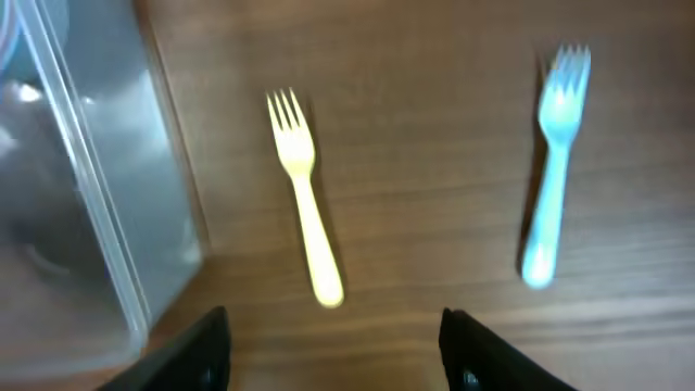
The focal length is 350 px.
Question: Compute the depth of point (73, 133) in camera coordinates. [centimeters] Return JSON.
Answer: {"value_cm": 15.8}

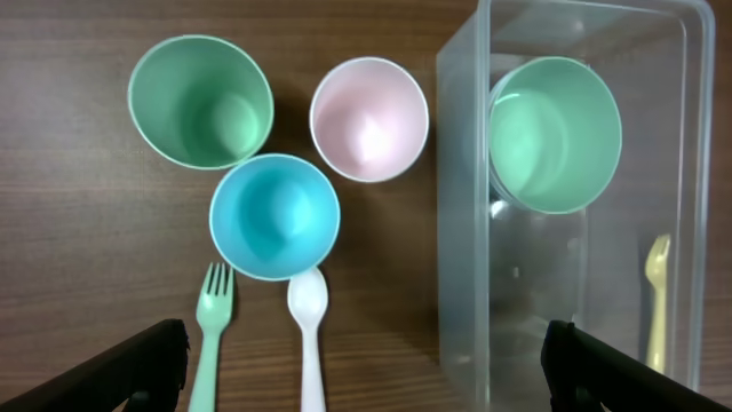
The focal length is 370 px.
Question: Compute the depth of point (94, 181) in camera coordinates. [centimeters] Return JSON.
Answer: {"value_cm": 27.4}

